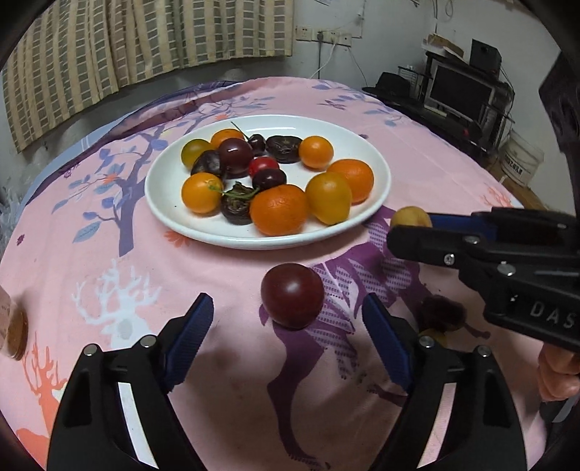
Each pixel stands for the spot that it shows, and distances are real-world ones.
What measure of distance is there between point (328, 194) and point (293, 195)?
0.026m

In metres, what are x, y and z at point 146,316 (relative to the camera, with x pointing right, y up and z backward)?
(-0.102, -0.056, -0.131)

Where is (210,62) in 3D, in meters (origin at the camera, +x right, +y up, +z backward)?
(-0.315, 0.719, -0.662)

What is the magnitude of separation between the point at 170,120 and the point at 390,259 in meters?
0.517

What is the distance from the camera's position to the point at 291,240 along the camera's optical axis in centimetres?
13.6

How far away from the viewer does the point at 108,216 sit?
0.198 metres

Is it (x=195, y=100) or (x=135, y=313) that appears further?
(x=195, y=100)

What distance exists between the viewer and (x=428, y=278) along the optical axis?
0.158 metres

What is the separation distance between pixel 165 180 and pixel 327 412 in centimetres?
24.8

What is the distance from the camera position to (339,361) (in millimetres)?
121

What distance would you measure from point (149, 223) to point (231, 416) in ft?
0.599

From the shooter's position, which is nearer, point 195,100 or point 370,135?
point 370,135

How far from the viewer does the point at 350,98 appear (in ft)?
1.612

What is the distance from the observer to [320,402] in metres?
0.103

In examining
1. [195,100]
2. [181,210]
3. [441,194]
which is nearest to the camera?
[181,210]

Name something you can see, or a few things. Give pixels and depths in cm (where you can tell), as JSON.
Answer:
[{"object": "dark red plum", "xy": [292, 295], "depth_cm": 11.9}, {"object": "white plate", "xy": [381, 167], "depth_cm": 21.2}, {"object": "monitor", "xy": [460, 91]}, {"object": "small yellow fruit", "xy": [411, 216], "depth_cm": 10.8}, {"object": "bucket", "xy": [522, 159]}]

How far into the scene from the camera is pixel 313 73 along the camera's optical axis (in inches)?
36.71

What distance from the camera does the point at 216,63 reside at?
73.3 cm
